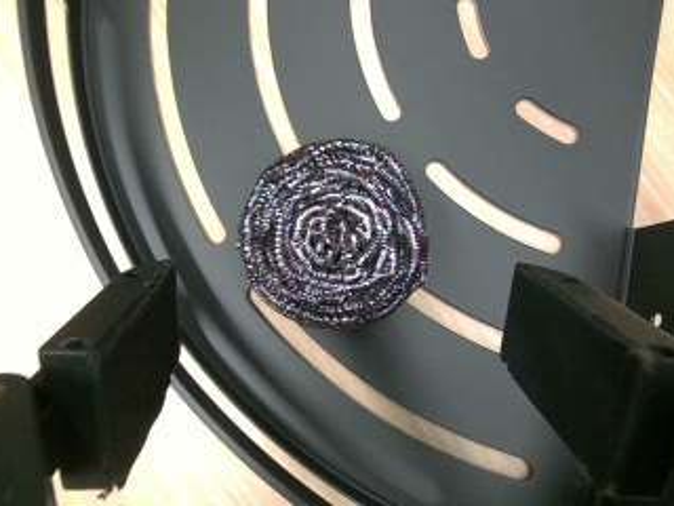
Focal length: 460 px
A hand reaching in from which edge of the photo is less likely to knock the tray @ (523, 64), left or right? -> Left
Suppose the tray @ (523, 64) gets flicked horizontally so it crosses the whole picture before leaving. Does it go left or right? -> Left
